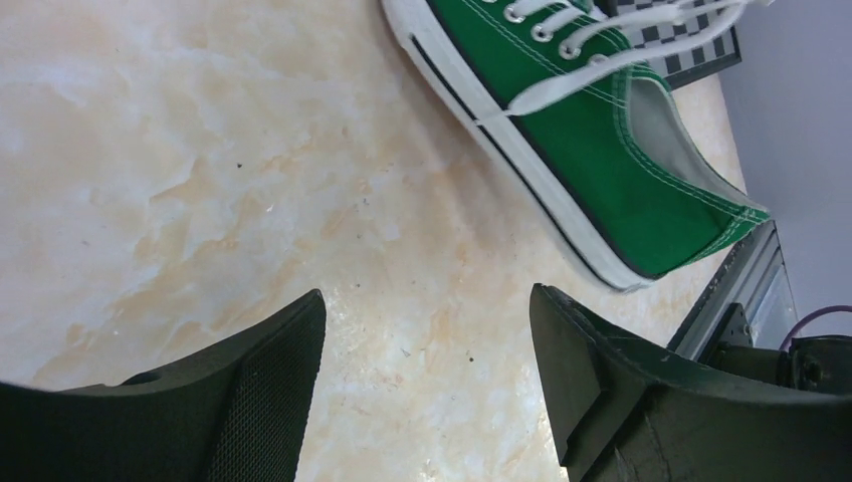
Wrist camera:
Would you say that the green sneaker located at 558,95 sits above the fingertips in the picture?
yes
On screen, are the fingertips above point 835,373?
yes
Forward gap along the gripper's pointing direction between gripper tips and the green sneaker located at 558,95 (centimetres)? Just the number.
10.6
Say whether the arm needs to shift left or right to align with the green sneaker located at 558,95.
right
